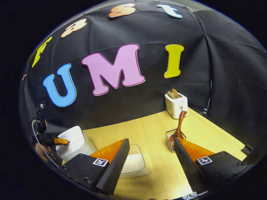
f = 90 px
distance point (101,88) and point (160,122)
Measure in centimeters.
Straight line: 49.3 cm.
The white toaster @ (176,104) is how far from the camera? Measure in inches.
The camera is 21.7 in from the white toaster @ (176,104).
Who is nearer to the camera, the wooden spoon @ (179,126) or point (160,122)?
That would be the wooden spoon @ (179,126).
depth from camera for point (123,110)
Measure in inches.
Roughly 26.8 in from the viewpoint.
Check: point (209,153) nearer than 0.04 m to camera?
No
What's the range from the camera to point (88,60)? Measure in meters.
0.445 m or so.
